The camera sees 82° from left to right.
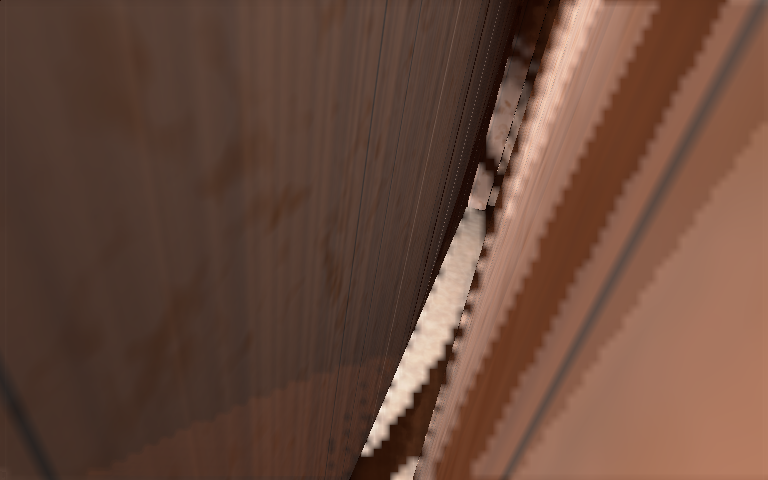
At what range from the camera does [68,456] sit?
20.5 centimetres

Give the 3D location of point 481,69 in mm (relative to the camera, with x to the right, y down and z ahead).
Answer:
(296, -518, 1335)

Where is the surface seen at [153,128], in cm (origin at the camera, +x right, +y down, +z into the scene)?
(-10.2, -4.9, 19.5)

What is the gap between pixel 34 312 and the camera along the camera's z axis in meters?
0.167

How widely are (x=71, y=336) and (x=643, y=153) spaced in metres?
0.216

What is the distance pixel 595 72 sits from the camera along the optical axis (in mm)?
151

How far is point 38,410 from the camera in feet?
0.597

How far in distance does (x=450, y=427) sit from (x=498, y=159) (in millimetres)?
2459

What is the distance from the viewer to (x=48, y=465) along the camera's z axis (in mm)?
196

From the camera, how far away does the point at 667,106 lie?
6.5 cm

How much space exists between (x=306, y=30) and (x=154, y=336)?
0.213 meters

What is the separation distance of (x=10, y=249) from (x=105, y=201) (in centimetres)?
3.9

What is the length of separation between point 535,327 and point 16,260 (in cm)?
17.4

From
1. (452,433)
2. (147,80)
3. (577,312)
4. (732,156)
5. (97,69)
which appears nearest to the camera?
(732,156)

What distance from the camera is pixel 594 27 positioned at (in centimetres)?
20.0

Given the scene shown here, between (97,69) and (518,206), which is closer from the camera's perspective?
(97,69)

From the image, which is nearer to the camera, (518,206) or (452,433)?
(452,433)

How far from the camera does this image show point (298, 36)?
0.287m

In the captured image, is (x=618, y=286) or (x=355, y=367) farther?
(x=355, y=367)

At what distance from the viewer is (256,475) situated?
0.471 meters

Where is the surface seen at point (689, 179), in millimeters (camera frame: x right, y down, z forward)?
(34, -7, 49)

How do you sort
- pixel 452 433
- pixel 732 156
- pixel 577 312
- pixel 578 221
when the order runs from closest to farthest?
pixel 732 156
pixel 577 312
pixel 578 221
pixel 452 433

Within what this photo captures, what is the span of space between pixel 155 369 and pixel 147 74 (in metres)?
0.159
